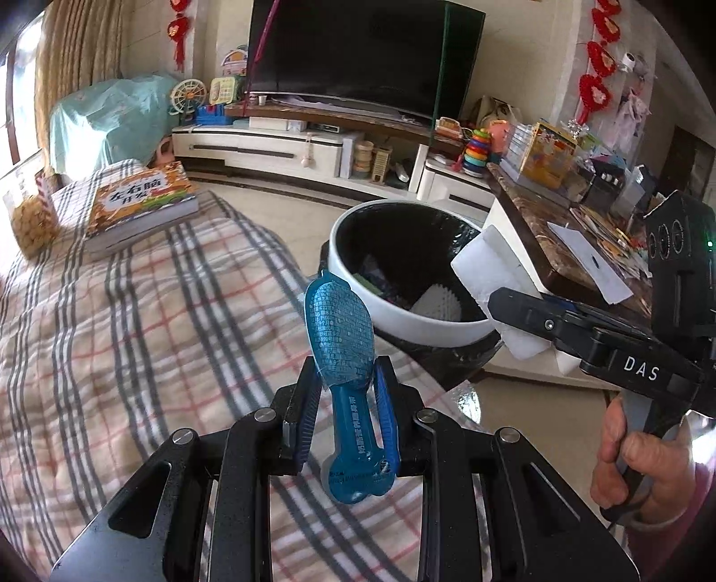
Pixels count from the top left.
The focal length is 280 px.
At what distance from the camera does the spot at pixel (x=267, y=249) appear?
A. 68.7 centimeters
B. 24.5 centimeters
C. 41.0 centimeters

B

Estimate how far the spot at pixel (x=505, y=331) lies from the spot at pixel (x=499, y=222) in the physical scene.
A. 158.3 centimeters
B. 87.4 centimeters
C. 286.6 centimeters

B

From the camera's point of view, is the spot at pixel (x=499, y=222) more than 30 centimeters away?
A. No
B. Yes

B

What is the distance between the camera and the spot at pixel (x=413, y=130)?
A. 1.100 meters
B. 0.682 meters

A

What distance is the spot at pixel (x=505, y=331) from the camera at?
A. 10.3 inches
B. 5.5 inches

B

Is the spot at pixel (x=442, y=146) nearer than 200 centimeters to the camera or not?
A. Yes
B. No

A

